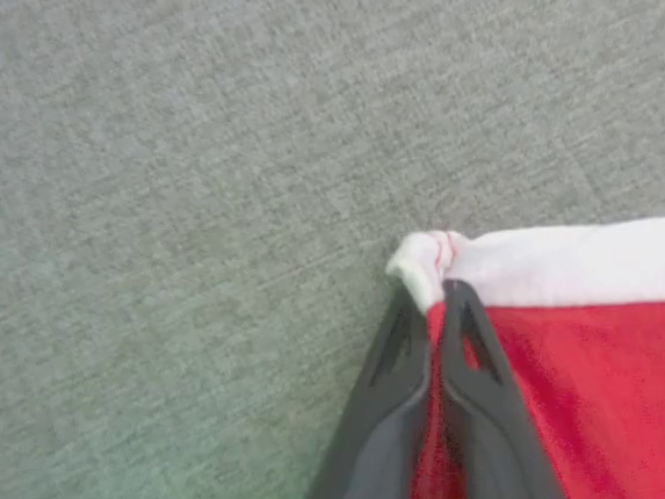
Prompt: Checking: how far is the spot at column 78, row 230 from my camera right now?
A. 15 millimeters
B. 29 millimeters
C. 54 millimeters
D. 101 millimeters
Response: D

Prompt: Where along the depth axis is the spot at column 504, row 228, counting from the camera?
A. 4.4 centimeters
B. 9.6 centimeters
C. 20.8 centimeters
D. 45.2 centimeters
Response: B

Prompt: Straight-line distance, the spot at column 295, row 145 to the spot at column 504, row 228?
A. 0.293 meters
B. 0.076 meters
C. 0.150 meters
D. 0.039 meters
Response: D

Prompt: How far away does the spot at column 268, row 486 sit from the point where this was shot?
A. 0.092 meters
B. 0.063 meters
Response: A

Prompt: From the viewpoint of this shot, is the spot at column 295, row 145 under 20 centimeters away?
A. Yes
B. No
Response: A

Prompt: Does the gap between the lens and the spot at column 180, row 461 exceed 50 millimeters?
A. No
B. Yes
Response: B

